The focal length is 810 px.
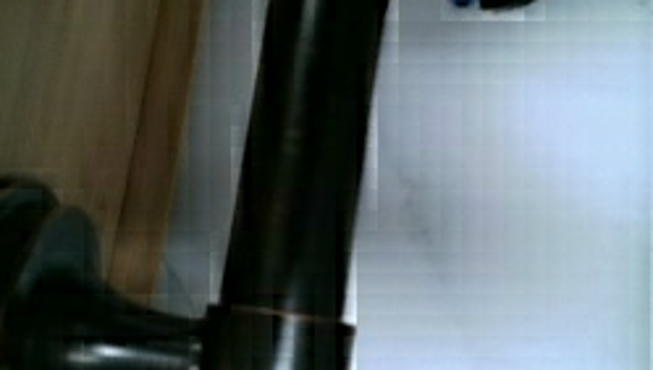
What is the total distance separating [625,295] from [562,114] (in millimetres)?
52

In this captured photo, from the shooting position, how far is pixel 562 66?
22.8 centimetres

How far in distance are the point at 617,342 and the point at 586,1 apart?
95 millimetres

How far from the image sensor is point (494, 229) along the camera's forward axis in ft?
0.718

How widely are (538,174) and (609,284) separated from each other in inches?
1.36

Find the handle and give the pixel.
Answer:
(300, 198)

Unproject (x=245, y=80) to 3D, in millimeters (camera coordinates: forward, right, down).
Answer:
(228, -23, -30)

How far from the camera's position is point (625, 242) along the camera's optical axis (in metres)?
0.217

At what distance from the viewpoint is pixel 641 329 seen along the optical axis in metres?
0.213

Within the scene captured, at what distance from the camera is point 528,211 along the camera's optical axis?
0.220m

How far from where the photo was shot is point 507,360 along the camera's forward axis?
8.33 inches

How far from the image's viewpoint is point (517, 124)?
22.5 cm

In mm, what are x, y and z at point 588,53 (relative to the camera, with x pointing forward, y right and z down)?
(228, 73, -37)

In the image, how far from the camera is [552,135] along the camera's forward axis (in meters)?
0.224
